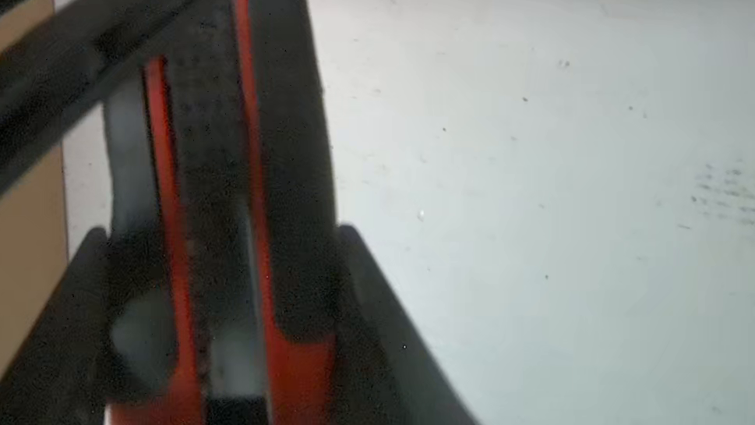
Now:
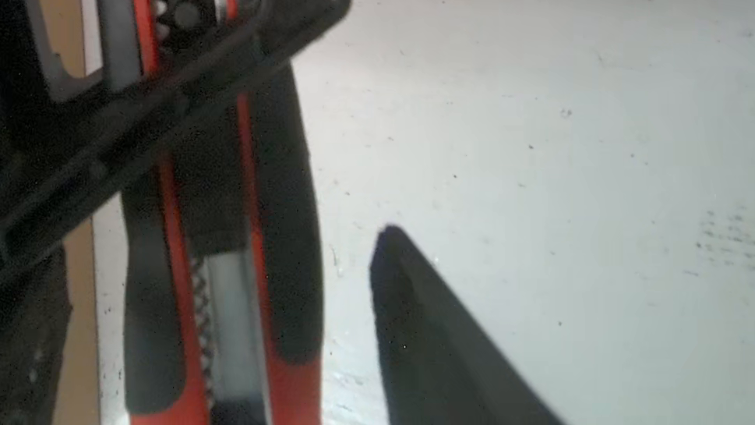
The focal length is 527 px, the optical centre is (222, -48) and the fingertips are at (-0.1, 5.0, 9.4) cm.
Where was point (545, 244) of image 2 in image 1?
[535, 198]
